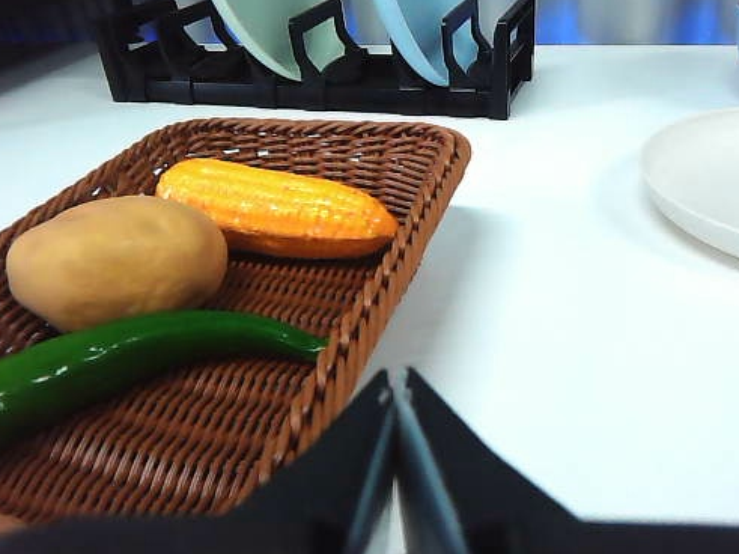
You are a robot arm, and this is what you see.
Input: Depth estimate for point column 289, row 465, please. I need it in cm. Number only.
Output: 9.2
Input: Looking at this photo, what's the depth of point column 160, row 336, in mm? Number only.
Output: 278
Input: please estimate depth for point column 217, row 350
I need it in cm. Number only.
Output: 28.9
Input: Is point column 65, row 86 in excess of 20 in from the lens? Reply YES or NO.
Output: YES
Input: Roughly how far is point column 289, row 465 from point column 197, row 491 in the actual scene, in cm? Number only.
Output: 16.1
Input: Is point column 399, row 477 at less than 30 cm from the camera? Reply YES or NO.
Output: YES
